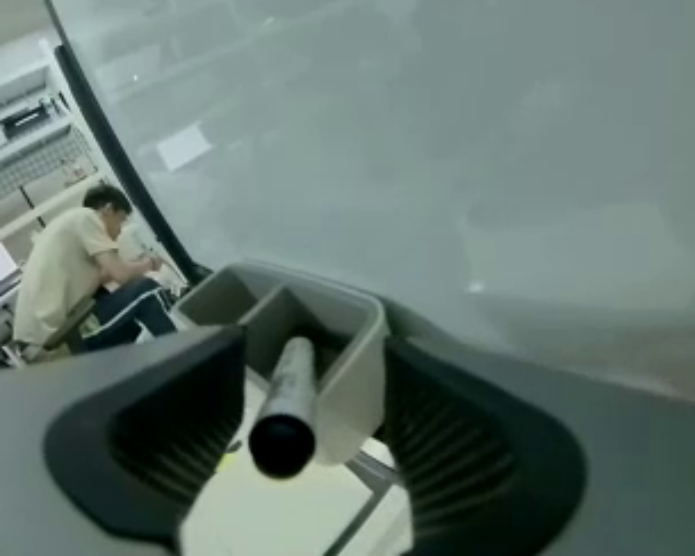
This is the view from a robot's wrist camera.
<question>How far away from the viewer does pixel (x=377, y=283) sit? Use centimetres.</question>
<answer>Roughly 17.6cm.</answer>
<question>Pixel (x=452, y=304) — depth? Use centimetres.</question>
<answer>Close to 14.9cm.</answer>
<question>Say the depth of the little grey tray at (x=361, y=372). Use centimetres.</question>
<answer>It's roughly 16.5cm from the lens.</answer>
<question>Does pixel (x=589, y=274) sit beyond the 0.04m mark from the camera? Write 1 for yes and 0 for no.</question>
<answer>1</answer>
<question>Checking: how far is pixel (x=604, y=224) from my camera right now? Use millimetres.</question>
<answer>The depth is 82mm.</answer>
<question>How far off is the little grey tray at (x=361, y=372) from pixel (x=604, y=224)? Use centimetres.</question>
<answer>That's roughly 11.7cm.</answer>
